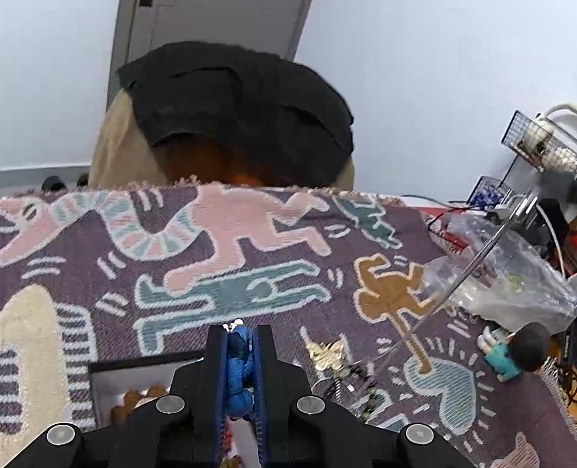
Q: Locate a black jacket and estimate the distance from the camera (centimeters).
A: <240, 114>, 63.2 centimetres
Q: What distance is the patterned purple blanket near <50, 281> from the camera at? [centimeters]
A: 29.1 centimetres.
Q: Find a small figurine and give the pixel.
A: <517, 353>
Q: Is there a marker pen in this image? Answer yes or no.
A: No.
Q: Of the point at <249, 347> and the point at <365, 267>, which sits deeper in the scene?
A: The point at <365, 267>.
